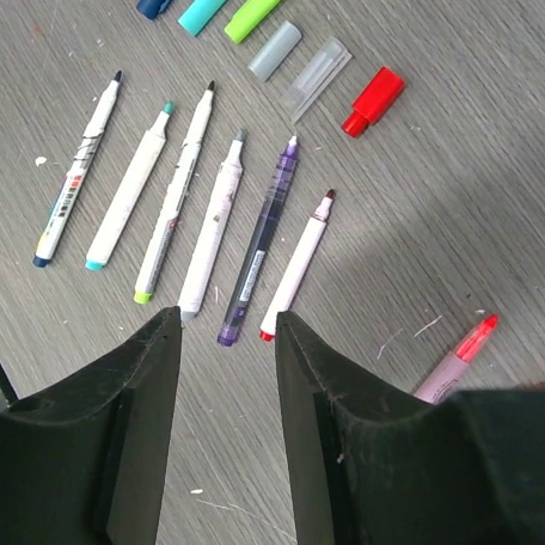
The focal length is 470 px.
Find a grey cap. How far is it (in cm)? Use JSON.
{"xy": [281, 43], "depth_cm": 23.9}
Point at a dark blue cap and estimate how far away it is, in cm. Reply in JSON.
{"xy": [148, 6], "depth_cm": 26.3}
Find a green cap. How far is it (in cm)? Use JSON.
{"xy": [265, 6], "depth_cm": 24.0}
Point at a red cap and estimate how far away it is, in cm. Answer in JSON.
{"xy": [381, 91], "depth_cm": 22.1}
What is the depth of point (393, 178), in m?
0.233
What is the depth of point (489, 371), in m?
0.224
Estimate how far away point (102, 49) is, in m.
0.287
